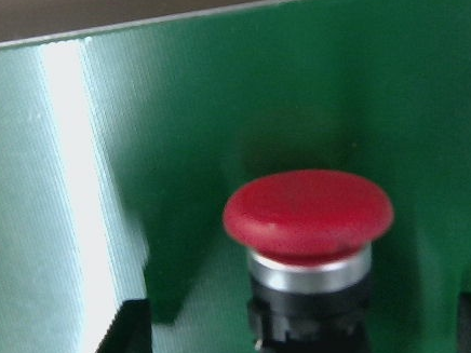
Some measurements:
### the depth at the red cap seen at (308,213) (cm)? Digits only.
11.6

